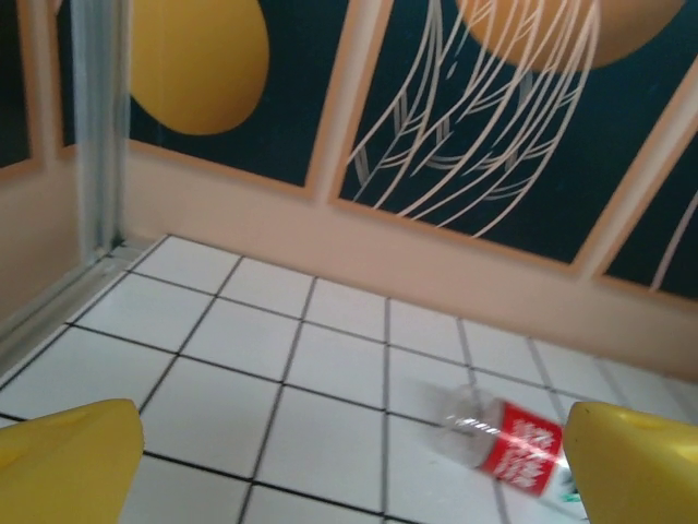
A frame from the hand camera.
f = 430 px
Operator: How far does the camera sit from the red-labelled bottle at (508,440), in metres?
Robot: Approximately 0.338 metres.
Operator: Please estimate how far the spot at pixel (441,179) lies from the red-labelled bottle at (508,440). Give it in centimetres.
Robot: Approximately 29.1 centimetres.
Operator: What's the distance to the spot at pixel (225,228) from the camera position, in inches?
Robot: Approximately 21.8 inches.
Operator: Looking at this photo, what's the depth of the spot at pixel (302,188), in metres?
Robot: Approximately 0.522 metres.
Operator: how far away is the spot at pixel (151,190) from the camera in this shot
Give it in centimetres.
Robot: Approximately 53.8 centimetres.
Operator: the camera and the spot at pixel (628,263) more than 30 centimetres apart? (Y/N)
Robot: Y.
